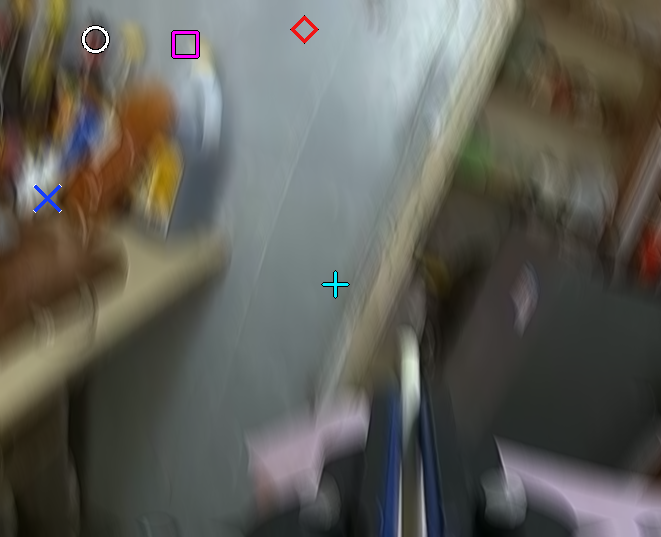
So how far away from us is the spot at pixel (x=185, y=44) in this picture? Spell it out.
Sixty-eight centimetres.
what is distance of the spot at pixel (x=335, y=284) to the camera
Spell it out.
Seventy-five centimetres.
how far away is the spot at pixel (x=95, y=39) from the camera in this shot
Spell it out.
Sixty-six centimetres.
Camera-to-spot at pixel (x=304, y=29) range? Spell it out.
Sixty-five centimetres.
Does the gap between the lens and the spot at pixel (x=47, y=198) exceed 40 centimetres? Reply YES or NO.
YES.
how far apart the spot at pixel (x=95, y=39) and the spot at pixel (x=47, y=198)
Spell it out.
Twenty-five centimetres.
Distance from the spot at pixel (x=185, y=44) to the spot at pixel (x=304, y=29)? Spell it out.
Eighteen centimetres.
